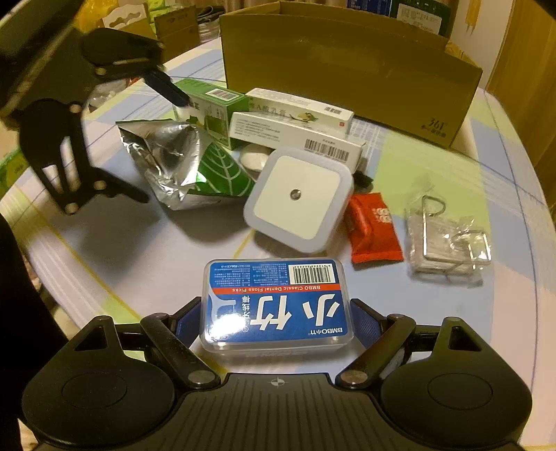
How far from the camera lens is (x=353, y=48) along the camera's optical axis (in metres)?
0.226

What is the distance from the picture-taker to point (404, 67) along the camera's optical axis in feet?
0.723

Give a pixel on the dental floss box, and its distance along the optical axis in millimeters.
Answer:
(278, 301), 119 millimeters

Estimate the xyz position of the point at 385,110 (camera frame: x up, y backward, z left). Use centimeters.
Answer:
(16.2, -27.9, -13.8)

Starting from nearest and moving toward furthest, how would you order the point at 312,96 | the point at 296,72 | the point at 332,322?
the point at 332,322, the point at 296,72, the point at 312,96

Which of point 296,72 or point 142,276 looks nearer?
point 142,276

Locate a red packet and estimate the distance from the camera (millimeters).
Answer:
(374,228), 187 millimeters

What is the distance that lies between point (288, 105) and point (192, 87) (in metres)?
0.110

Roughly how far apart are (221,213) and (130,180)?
0.392 ft

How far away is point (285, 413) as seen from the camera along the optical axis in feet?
0.149

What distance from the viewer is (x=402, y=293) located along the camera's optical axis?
0.178 meters

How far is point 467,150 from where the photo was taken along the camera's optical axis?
0.285 meters

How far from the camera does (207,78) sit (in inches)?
15.04

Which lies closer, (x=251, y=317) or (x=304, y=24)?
(x=251, y=317)

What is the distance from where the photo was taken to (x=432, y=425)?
3.5 cm

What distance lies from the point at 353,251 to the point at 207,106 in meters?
0.195

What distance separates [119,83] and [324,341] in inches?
50.27

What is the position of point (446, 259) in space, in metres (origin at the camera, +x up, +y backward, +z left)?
(-0.015, -0.164, -0.127)

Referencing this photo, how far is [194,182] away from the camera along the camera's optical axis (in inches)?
7.01
